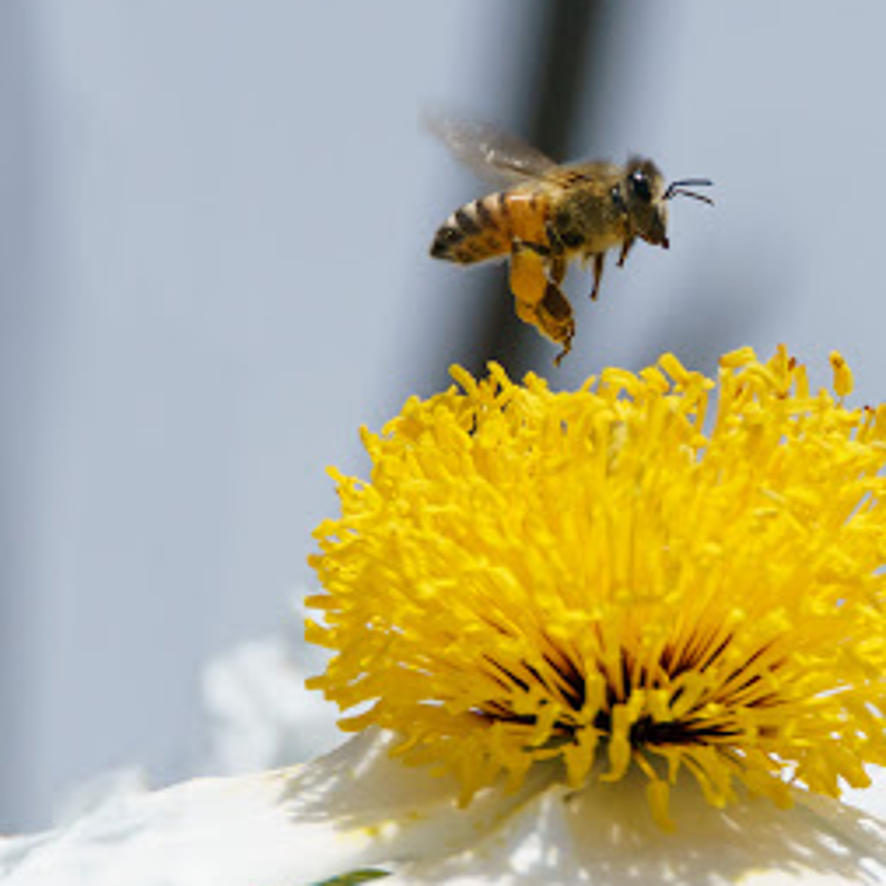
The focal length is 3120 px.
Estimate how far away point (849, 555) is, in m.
0.14
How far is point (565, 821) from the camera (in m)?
0.14
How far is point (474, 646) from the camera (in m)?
0.14
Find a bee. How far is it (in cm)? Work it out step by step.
Pixel: (551, 218)
Edge pixels: (460, 208), (709, 204)
Size in pixels = sqrt((709 - 460)^2 + (208 - 204)^2) = 249 px
Real size ≈ 1.3 cm
Distance = focal length * real size / size in pixels = 3120 * 1.3 / 249 = 16.3 cm
